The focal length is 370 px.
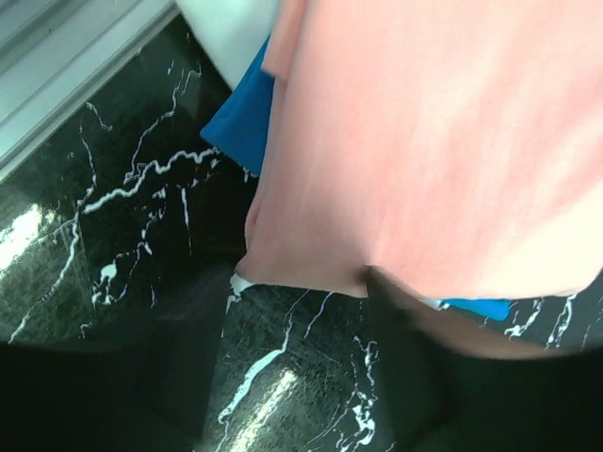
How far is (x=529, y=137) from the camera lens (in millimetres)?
182

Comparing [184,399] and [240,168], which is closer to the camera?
[184,399]

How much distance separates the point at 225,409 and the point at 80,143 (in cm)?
14.8

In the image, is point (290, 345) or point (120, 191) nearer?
point (120, 191)

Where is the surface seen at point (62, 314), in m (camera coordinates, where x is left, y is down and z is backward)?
(0.104, 0.036, -0.157)

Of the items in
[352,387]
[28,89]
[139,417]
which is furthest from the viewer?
[352,387]

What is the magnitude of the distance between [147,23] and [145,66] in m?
0.02

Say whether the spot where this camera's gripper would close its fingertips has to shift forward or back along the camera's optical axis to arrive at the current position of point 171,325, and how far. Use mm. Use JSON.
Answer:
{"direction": "back", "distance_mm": 64}

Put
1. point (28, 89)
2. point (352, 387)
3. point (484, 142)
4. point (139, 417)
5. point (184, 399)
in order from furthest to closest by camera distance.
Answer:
point (352, 387) → point (484, 142) → point (28, 89) → point (184, 399) → point (139, 417)

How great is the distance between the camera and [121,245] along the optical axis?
0.17 m

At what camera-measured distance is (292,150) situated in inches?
5.86

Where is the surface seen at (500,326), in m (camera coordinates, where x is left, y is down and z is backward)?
(-0.162, 0.079, -0.299)

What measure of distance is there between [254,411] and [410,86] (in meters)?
0.18

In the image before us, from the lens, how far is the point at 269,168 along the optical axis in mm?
151

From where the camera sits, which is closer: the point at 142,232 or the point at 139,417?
the point at 139,417

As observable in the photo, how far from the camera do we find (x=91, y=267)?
0.527 ft

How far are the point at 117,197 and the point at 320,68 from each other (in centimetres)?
10.4

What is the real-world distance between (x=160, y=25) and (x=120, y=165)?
6.7 cm

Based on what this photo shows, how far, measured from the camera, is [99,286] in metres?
0.16

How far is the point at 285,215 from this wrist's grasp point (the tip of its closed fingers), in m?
0.03

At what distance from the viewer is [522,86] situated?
0.18 m

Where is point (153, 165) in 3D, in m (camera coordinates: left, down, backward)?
(0.069, -0.030, -0.169)

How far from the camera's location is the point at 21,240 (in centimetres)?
14.8

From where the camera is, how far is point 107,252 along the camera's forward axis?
163mm

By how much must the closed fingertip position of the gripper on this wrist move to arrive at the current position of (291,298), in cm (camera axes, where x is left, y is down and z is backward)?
(0.4, 2.0, -5.9)

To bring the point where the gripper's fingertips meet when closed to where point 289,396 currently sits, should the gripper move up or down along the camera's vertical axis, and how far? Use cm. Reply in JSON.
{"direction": "down", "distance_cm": 7.8}

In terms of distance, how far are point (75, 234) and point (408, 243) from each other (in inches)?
5.77
